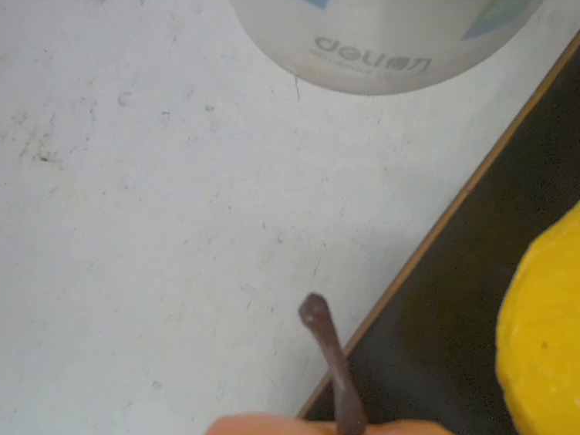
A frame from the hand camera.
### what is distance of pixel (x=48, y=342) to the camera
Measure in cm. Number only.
14.4

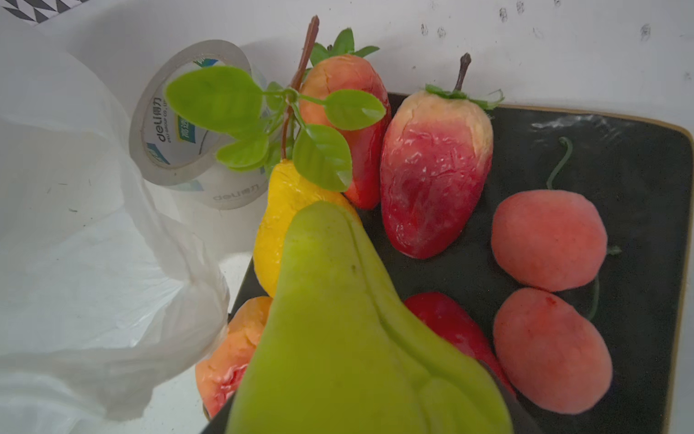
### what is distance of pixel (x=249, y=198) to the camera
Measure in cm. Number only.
21.4

